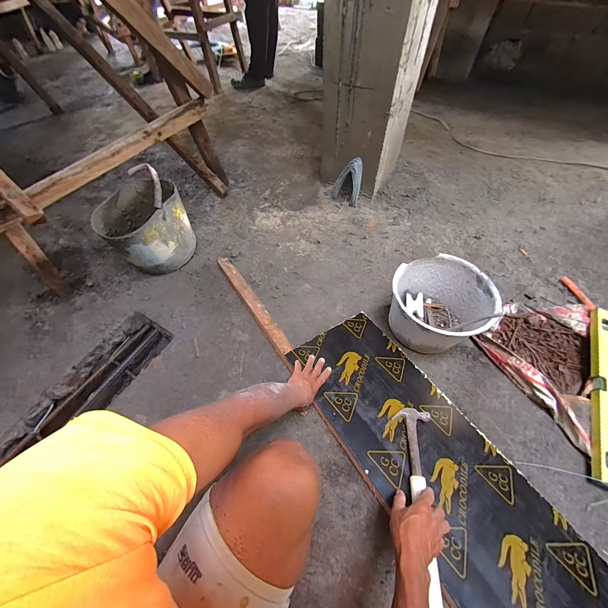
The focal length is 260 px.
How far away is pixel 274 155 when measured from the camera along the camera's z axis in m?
1.523

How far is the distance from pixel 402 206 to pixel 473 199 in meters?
0.338

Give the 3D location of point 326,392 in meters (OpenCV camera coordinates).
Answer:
(0.060, 0.241, 0.714)

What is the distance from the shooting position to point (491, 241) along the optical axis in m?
1.082

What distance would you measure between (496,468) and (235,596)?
64.0 cm

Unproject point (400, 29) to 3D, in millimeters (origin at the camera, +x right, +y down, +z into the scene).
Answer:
(285, -812, 781)

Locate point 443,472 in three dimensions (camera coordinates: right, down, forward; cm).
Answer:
(33.1, 39.8, 62.3)

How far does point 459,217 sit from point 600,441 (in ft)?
2.889

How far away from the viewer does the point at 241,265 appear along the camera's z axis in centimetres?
104.9

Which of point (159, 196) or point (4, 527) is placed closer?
point (4, 527)

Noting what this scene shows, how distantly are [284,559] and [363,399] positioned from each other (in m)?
0.436

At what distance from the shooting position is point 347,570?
1.826 ft

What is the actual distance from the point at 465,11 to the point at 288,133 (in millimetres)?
1468

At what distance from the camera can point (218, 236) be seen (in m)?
1.162

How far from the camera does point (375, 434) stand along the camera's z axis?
0.657 metres

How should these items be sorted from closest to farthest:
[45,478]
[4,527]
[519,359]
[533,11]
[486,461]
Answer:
[4,527] → [45,478] → [486,461] → [519,359] → [533,11]

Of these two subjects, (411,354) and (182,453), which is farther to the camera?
(411,354)

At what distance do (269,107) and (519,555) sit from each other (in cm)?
241.9

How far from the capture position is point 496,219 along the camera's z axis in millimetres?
1138

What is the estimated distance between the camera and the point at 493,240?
3.546 ft

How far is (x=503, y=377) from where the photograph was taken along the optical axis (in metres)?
0.781

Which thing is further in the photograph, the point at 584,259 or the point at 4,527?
the point at 584,259

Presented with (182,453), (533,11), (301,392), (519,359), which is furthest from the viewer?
(533,11)
